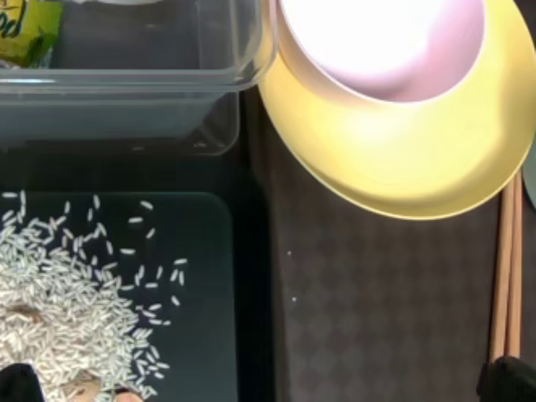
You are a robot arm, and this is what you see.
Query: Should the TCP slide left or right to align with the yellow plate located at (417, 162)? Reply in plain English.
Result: Measured against the claw, the yellow plate lies right.
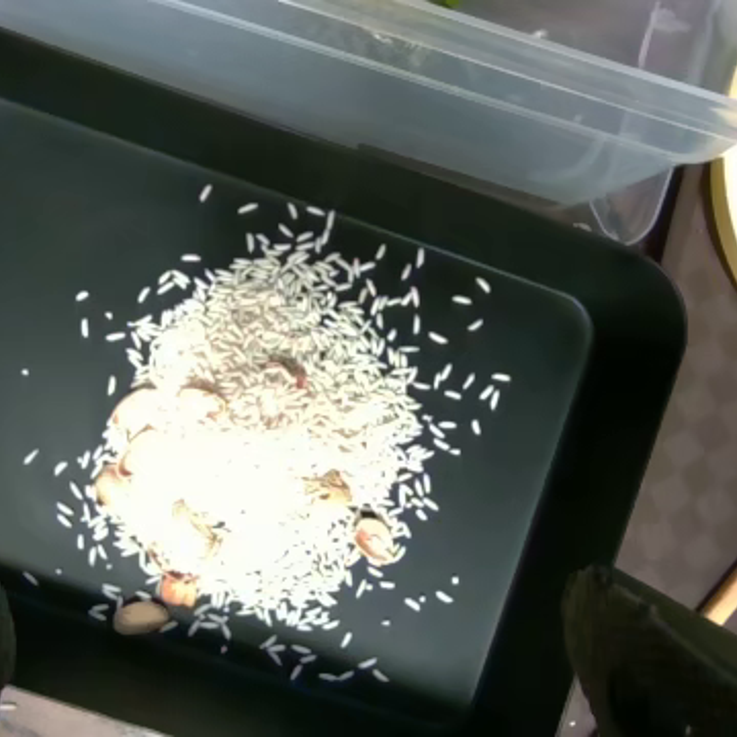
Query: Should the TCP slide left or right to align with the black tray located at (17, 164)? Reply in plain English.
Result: Measured against the claw, the black tray lies left.
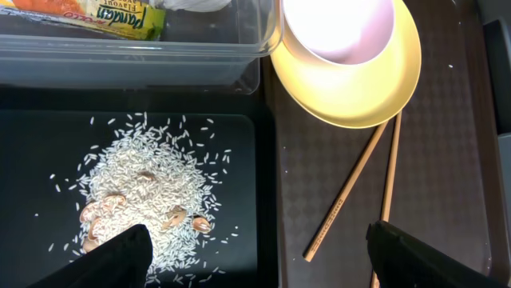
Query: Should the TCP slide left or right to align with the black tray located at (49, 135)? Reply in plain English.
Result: Measured against the claw, the black tray lies left.
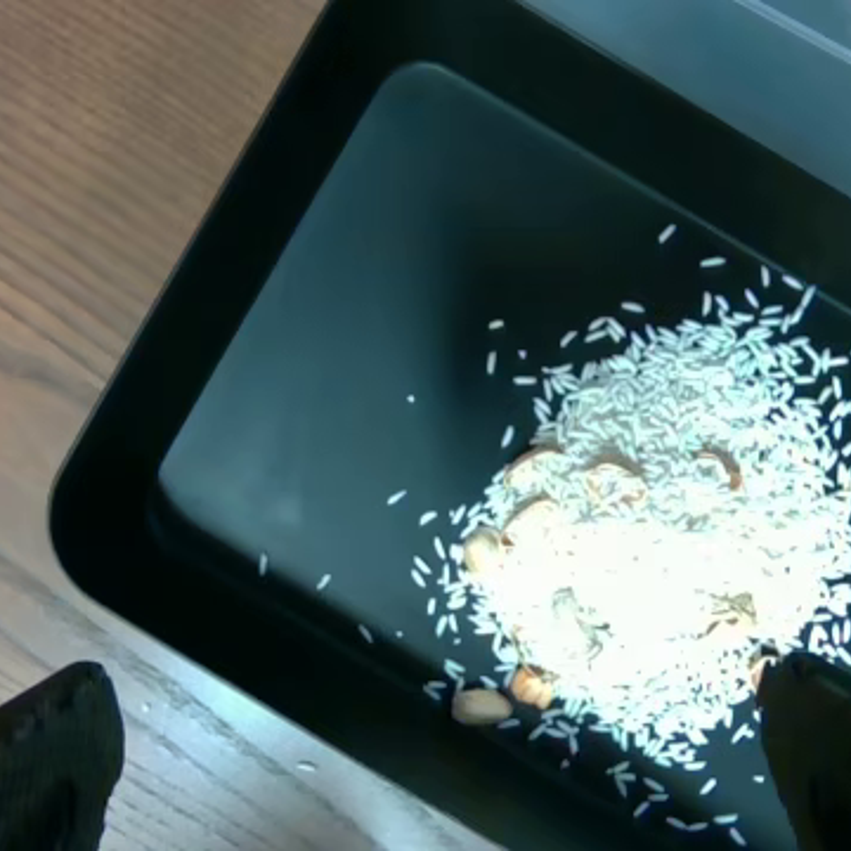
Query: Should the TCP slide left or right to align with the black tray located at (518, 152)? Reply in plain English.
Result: Measured against the claw, the black tray located at (518, 152) lies right.
